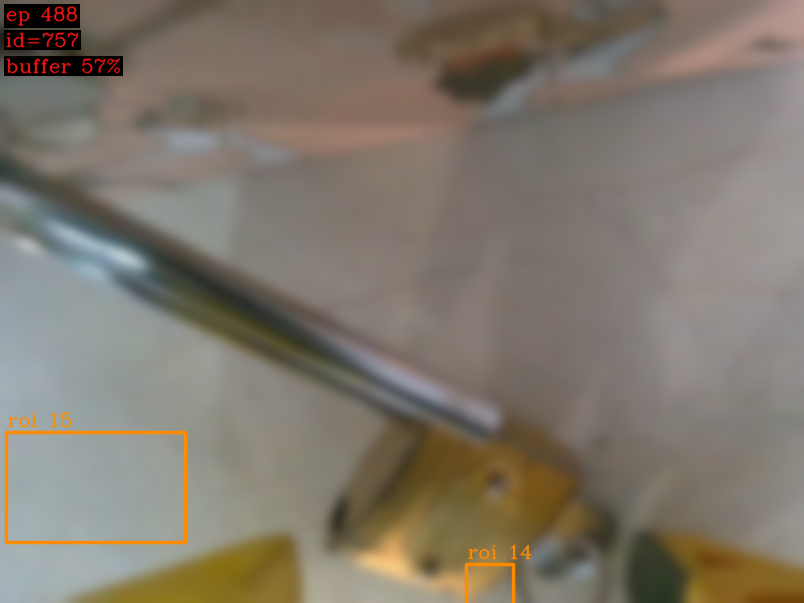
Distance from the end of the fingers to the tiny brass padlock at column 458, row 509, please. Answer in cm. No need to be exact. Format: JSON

{"estimate_cm": 2}

